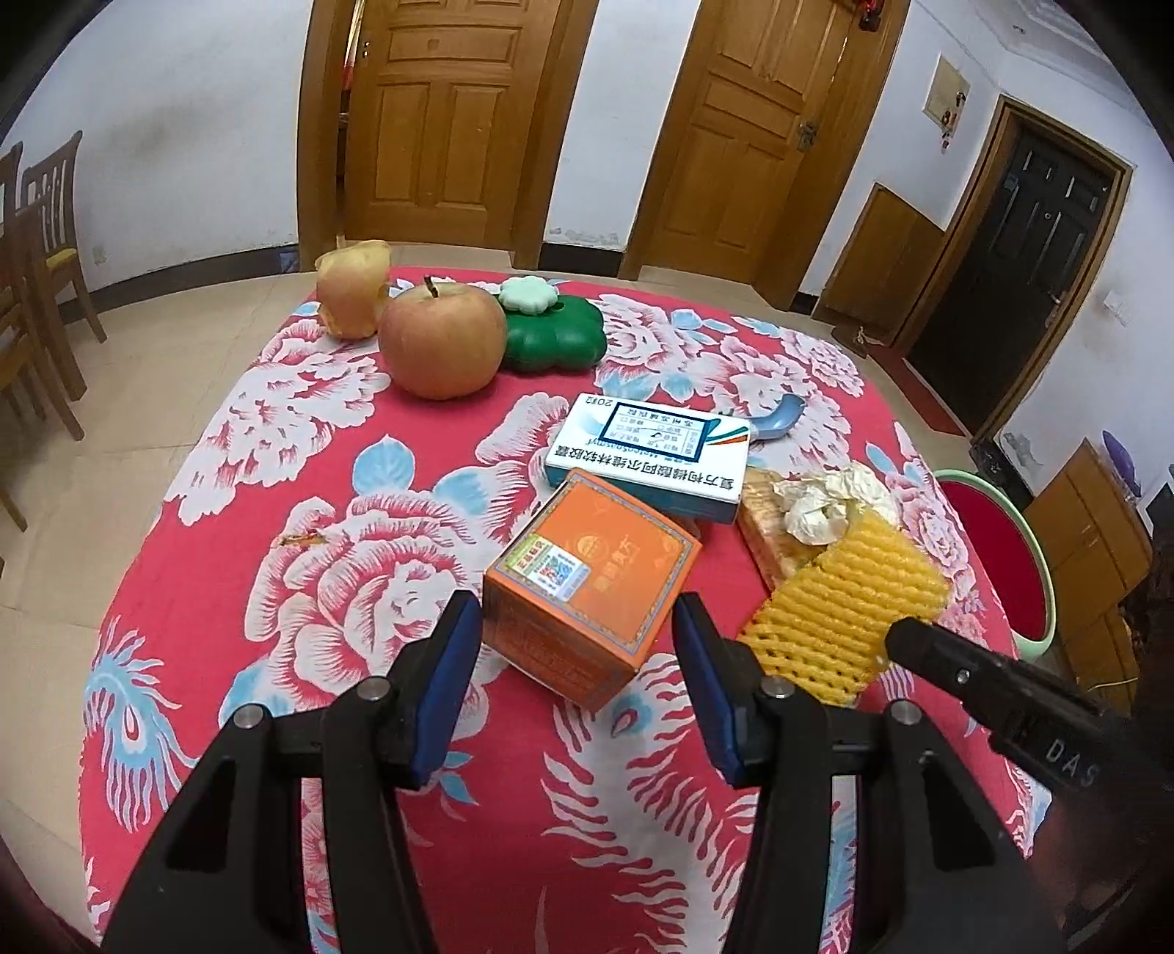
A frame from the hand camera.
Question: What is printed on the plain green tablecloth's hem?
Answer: The tablecloth isn't plain green; it is red with large white, pink and blue floral patterns.

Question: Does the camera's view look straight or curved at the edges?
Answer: Curved, like a wide-angle lens

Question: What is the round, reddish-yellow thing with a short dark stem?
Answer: An apple

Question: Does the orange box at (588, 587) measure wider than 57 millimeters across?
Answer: No.

